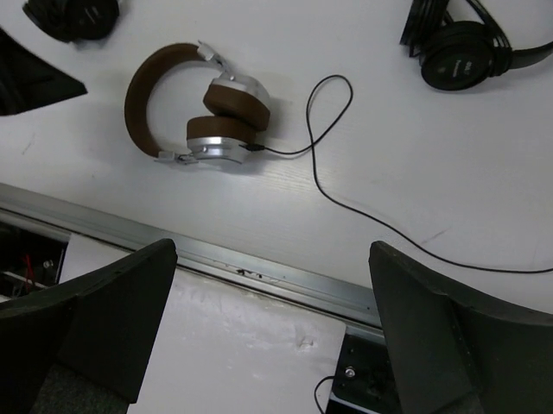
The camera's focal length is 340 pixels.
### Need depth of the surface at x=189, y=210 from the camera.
about 45.0 centimeters

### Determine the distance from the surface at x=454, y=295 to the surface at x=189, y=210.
about 40.3 centimeters

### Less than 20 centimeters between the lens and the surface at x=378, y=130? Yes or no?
no

